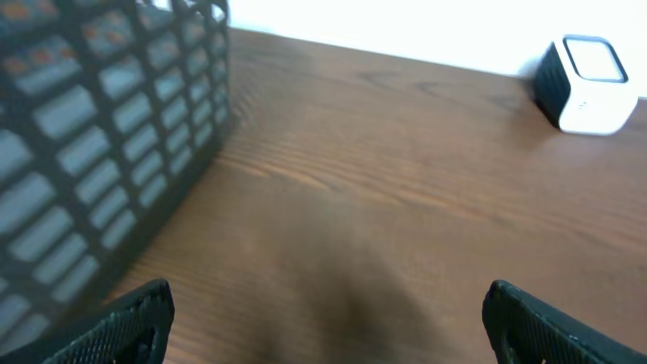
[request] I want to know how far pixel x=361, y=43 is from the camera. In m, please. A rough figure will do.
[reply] About 0.57 m
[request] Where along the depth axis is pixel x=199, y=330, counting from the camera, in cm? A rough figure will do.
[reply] About 22 cm
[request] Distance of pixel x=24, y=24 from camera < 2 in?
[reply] No
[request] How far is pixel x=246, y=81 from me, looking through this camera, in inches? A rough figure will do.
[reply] About 18 in
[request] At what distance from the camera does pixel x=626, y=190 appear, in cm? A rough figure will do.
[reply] About 36 cm
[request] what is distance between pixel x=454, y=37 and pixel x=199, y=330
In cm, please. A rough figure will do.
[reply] About 55 cm
